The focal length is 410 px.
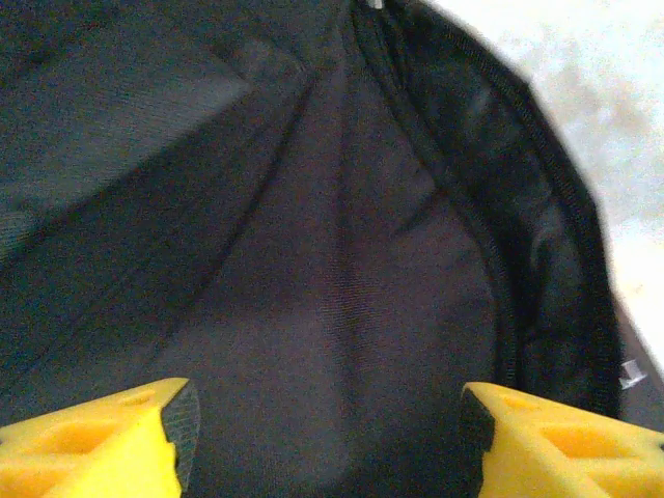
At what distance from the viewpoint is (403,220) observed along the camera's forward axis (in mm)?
197

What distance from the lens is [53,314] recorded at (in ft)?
0.447

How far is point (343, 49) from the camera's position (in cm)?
18.9

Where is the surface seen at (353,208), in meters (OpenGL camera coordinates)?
(0.013, 0.020, -0.184)

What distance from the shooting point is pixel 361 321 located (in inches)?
7.05

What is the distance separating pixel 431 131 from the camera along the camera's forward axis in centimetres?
20.1

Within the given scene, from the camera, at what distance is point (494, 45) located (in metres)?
0.295

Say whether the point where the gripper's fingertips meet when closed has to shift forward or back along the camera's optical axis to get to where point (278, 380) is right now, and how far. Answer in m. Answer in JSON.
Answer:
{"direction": "forward", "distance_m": 0.066}

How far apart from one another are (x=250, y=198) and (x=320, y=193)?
1.19 inches

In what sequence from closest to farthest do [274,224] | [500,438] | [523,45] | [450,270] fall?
1. [500,438]
2. [274,224]
3. [450,270]
4. [523,45]

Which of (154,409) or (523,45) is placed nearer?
(154,409)

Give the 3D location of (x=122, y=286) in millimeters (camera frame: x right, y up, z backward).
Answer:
(-72, -12, -144)

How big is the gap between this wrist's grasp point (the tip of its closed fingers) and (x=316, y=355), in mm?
74

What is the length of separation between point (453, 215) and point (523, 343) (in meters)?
0.067

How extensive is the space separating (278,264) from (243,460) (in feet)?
0.244

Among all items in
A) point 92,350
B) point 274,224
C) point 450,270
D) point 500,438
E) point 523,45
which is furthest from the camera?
point 523,45

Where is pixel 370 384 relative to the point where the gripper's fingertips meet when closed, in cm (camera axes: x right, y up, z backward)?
(1.9, -2.3, -8.4)

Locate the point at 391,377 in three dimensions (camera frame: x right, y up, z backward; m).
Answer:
(0.030, -0.055, -0.181)

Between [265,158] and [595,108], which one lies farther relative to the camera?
[595,108]

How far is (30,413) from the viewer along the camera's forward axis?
0.135 m

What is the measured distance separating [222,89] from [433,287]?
12.5cm

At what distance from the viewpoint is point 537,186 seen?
0.172 meters

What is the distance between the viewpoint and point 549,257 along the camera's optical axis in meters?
0.171

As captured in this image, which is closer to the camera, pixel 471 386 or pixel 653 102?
pixel 471 386

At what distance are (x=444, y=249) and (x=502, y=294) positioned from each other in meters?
0.034

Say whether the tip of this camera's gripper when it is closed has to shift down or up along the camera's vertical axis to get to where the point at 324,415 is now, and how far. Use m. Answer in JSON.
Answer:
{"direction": "down", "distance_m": 0.032}

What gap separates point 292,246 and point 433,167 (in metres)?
0.087
